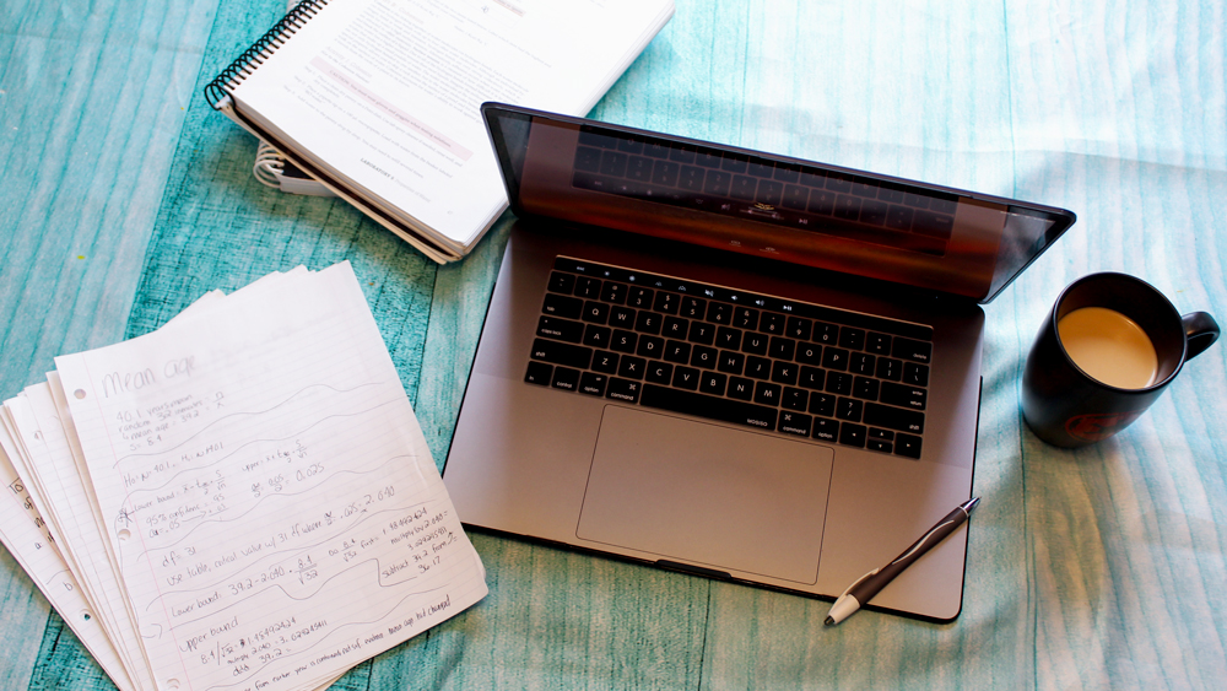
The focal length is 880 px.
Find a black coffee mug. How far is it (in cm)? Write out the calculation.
Position in the image: (1103, 386)
Edge pixels: (1027, 422), (1172, 304)
Apparent size = √((1172 − 1027)² + (422 − 304)²) = 187 px
Actual size ≈ 12.2 cm
Distance = focal length × actual size ÷ apparent size = 880 × 12.2 ÷ 187 = 57.4 cm
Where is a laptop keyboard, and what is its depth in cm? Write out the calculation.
Position in the image: (734, 356)
Edge pixels: (539, 319), (925, 393)
Apparent size = √((925 − 539)² + (393 − 319)²) = 393 px
Actual size ≈ 27.3 cm
Distance = focal length × actual size ÷ apparent size = 880 × 27.3 ÷ 393 = 61.1 cm
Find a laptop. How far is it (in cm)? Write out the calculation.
Position in the image: (733, 359)
Edge pixels: (482, 329), (978, 393)
Apparent size = √((978 − 482)² + (393 − 329)²) = 500 px
Actual size ≈ 33.9 cm
Distance = focal length × actual size ÷ apparent size = 880 × 33.9 ÷ 500 = 59.7 cm
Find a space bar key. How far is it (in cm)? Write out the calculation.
Position in the image: (708, 406)
Edge pixels: (641, 394), (774, 420)
Apparent size = √((774 − 641)² + (420 − 394)²) = 136 px
Actual size ≈ 9.3 cm
Distance = focal length × actual size ÷ apparent size = 880 × 9.3 ÷ 136 = 60.2 cm
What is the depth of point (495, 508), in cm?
58.4
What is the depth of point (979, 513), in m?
0.596
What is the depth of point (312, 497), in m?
0.594
